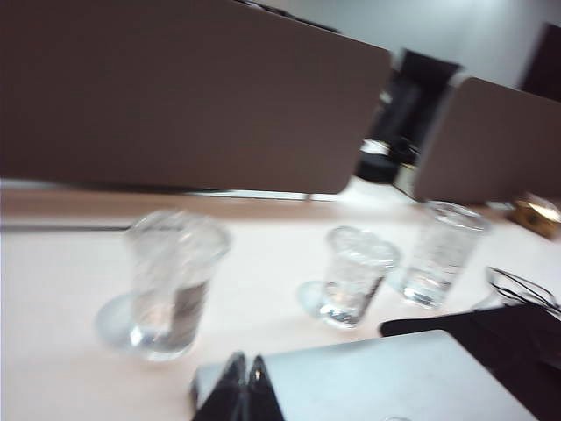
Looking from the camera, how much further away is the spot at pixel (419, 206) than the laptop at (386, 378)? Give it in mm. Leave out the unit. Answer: 677
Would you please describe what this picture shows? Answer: Three clear glasses stand on a white table beside a flat silver object and a black item, with dark brown panels behind them and black gripper tips at the bottom edge.
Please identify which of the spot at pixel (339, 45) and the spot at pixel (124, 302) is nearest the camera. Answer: spot at pixel (124, 302)
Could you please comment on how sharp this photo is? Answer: The photo is rather blurry, with soft edges throughout.
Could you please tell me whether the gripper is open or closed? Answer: It looks closed or nearly closed.
